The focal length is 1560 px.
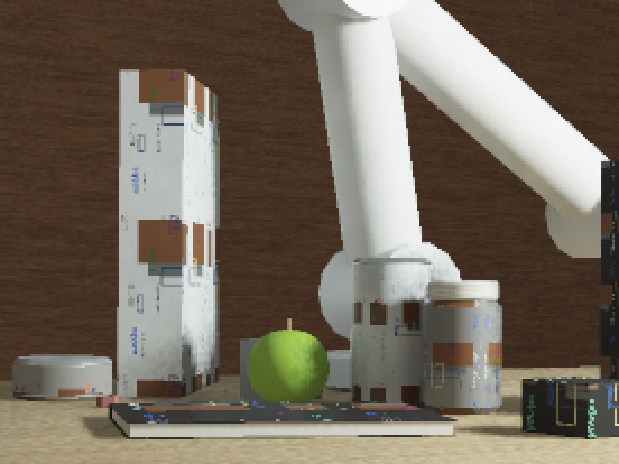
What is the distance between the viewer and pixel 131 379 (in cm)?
134.2

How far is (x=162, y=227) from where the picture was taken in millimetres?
1343

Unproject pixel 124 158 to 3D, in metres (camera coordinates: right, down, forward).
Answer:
(-0.161, -0.064, 1.348)

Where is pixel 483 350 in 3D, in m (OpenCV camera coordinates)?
(0.134, 0.092, 1.202)

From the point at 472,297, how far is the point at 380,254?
0.240 meters

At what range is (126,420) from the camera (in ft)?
3.323

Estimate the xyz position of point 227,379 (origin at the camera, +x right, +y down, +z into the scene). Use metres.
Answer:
(-0.083, 0.151, 1.581)

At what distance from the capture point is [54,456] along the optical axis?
2.956ft

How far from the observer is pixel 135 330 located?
134.3 cm

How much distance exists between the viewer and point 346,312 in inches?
57.41

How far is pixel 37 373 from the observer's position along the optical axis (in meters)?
1.284

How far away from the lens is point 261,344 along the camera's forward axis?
126.0cm

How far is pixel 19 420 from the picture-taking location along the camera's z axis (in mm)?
1120
